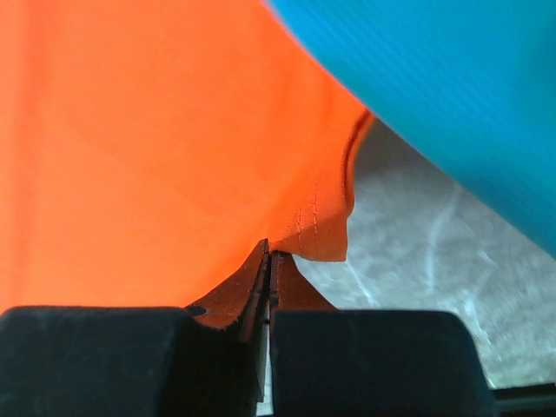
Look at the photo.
Input: Judging by depth only, is point (86, 172) nearer to the viewer than point (292, 268)?
A) No
B) Yes
Output: A) No
Input: Order point (360, 107) and point (33, 33) by distance to the camera: which is closest?
A) point (33, 33)
B) point (360, 107)
Output: B) point (360, 107)
Input: Check whether point (17, 280) lies at a greater depth than point (214, 125).
A) No
B) Yes
Output: B) Yes
Input: how far is it point (14, 224) to point (86, 172)
A) 5.4 cm
B) 10.2 cm
Output: B) 10.2 cm
Input: What is the distance between the camera and point (14, 224)?
A) 27.2 cm
B) 40.8 cm
Output: A) 27.2 cm
